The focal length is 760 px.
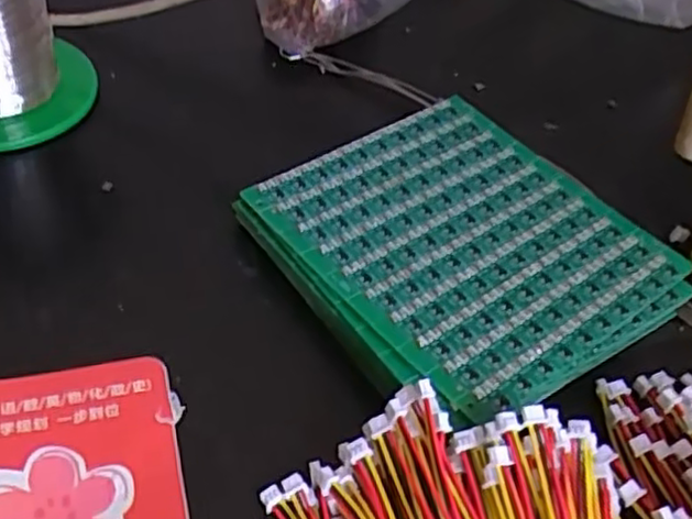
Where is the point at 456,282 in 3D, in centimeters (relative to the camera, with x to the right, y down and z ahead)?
(3.0, 0.6, 21.1)

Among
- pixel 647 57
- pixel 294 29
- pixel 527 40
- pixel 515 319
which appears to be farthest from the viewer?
pixel 527 40

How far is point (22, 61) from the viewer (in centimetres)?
23.7

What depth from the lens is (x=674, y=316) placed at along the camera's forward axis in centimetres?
23.0

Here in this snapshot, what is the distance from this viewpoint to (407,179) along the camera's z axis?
0.235m

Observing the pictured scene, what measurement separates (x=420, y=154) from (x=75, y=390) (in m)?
0.125

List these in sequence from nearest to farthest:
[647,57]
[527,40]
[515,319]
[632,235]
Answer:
1. [515,319]
2. [632,235]
3. [647,57]
4. [527,40]

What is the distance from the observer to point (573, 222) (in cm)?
23.3

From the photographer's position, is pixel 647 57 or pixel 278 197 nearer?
pixel 278 197

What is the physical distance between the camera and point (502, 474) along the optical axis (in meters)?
0.166

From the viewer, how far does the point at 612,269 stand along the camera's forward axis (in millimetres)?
221

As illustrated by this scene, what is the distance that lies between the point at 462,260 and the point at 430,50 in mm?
190

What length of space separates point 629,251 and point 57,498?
168 mm

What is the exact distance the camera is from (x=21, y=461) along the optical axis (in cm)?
17.6

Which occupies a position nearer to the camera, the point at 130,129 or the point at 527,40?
the point at 130,129

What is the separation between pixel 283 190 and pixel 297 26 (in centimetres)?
9.7

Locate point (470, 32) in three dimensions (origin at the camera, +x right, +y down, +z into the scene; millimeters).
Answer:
(62, -113, 381)

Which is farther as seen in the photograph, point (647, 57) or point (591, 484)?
point (647, 57)

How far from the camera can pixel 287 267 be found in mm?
216

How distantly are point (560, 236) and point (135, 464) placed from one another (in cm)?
13.5

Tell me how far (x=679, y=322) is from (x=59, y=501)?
178 mm

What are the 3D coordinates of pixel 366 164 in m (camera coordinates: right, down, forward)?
(0.006, -0.029, 0.236)

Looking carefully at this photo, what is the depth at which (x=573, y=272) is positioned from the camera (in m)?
0.219
